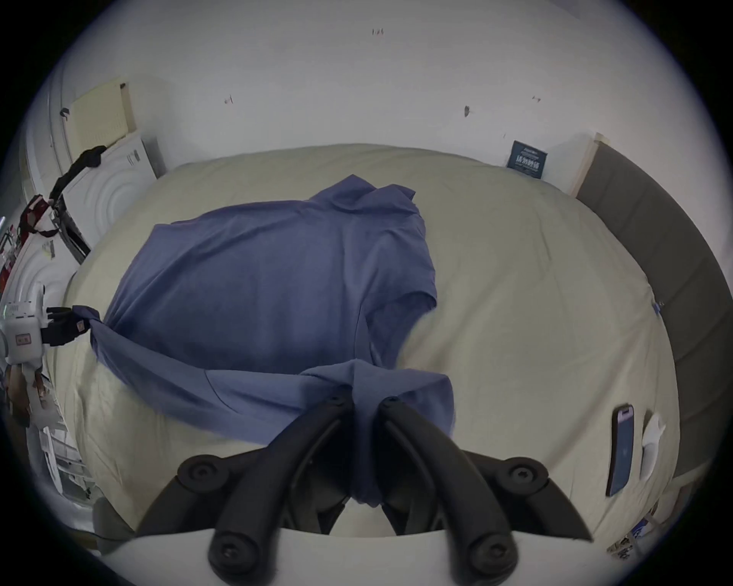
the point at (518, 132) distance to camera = 54.9 cm
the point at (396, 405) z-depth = 8.5 cm
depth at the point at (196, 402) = 15.1 cm
